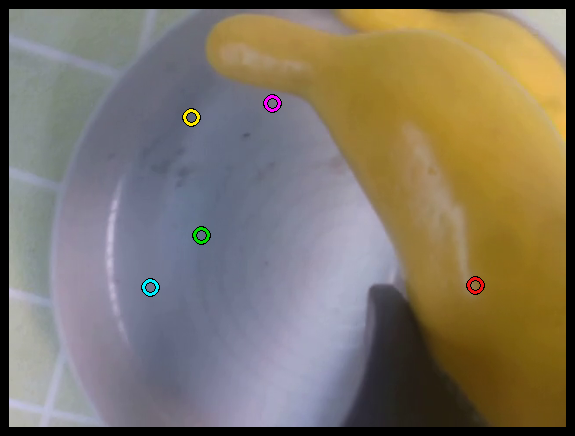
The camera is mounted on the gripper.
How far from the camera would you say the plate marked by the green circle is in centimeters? 18.4 cm
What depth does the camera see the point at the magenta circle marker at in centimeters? 18.0 cm
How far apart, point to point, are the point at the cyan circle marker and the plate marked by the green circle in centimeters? 2.5 cm
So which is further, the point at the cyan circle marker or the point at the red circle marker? the point at the cyan circle marker
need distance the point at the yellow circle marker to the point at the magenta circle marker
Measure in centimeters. 2.8 cm
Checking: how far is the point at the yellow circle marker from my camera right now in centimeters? 17.7 cm
